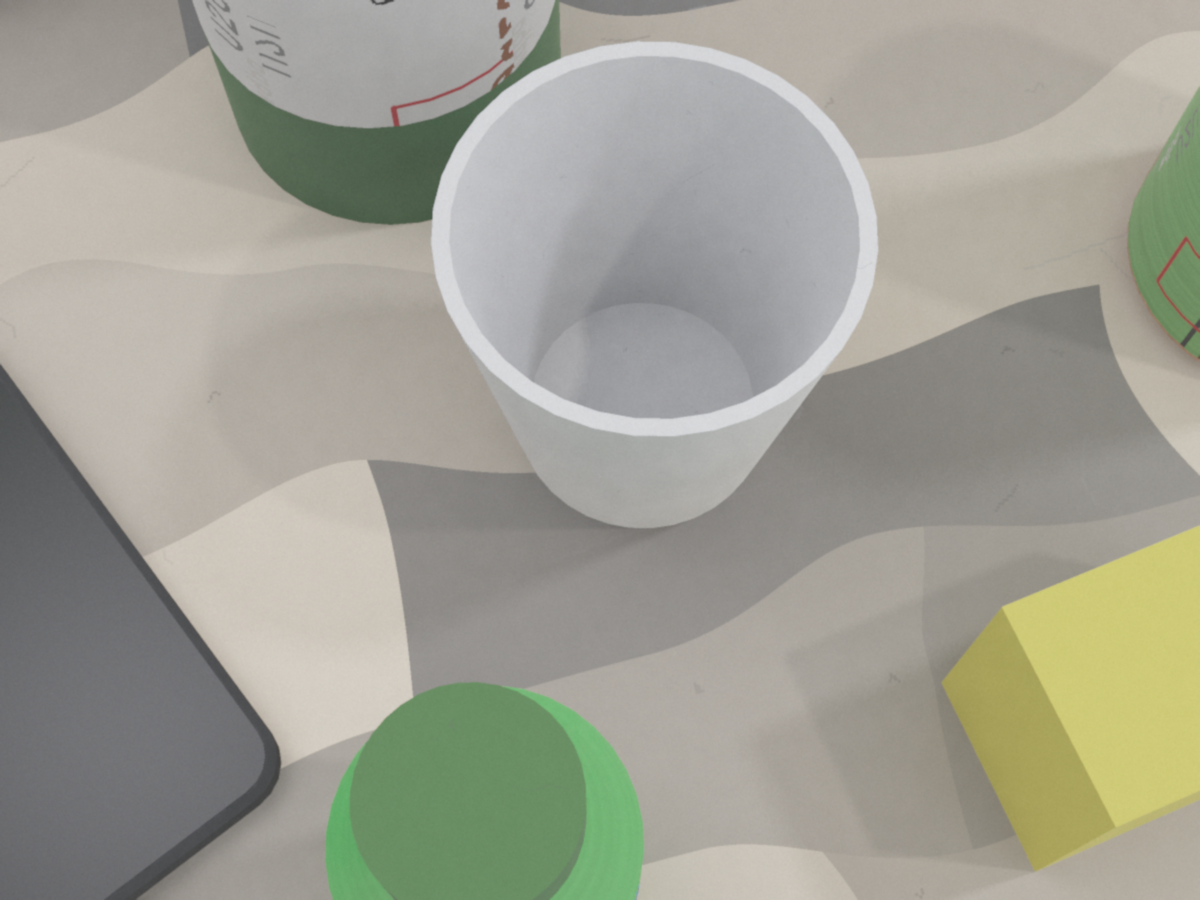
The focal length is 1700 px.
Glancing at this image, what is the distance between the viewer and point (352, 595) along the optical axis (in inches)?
13.69

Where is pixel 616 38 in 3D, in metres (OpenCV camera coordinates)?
(0.004, -0.096, 0.397)

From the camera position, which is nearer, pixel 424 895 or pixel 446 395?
pixel 424 895

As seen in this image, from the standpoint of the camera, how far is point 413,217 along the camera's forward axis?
37.7 centimetres

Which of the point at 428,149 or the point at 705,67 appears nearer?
the point at 705,67

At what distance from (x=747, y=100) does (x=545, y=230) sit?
51mm

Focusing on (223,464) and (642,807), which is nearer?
(642,807)

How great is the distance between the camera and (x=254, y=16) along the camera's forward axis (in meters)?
0.314

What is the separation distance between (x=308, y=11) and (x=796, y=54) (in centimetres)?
13.4

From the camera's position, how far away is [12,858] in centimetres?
32.0

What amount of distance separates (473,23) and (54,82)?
0.407 ft

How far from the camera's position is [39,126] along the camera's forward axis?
1.273ft

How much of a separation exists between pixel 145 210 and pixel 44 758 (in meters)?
0.125

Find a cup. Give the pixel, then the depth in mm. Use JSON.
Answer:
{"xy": [652, 269], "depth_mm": 357}

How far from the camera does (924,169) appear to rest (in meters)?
0.385

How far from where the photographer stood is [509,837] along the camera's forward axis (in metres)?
0.213

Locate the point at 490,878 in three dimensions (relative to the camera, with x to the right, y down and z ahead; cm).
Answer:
(-1.4, 5.3, 21.1)

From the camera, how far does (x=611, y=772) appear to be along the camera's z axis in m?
0.246
